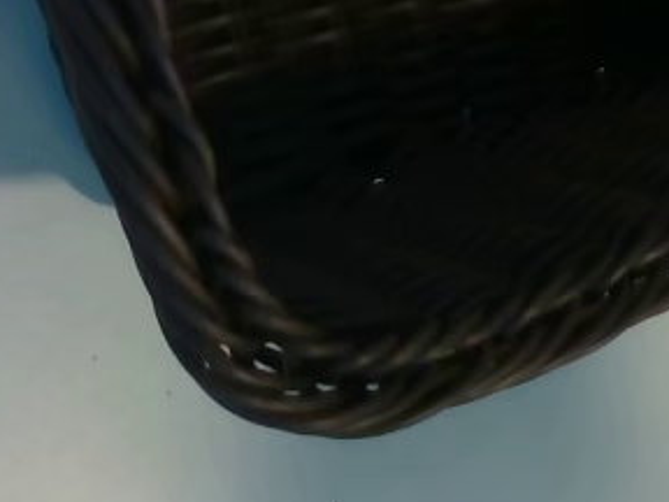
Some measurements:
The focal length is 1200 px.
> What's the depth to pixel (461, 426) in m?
0.261
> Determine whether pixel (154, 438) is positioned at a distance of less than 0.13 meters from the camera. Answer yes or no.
No.
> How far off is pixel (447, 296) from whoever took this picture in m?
0.180
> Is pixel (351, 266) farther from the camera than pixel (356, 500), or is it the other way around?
pixel (356, 500)
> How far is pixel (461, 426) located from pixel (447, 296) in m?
0.088
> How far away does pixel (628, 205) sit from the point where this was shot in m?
0.198
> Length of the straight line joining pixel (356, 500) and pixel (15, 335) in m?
0.080
